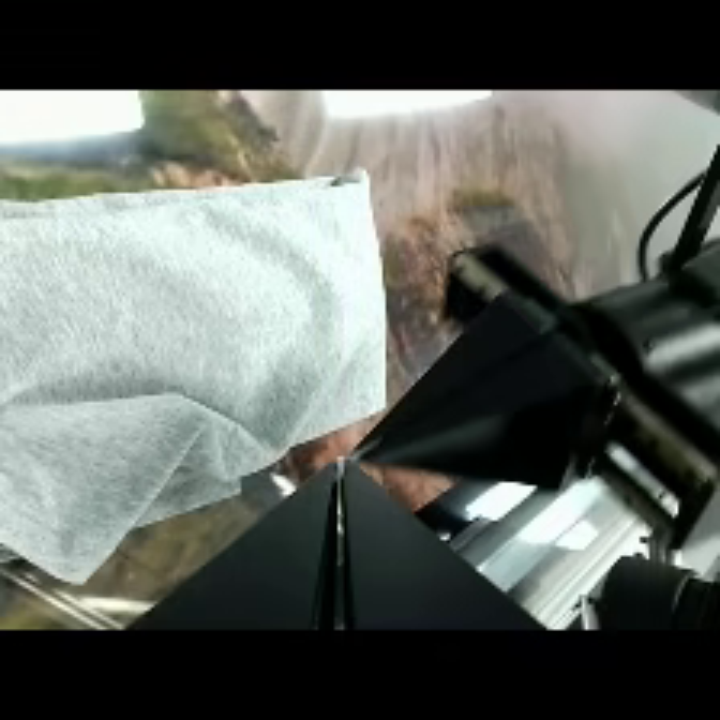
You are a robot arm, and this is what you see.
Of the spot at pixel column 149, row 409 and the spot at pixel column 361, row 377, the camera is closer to the spot at pixel column 149, row 409.
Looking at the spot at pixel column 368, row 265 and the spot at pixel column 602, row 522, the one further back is the spot at pixel column 602, row 522.
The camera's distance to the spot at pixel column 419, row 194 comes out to 55.4 centimeters.
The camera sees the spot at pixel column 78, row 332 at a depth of 35.8 centimeters.
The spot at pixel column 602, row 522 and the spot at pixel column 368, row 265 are 46.2 centimeters apart.
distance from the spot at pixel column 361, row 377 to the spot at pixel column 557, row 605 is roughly 36.1 centimeters
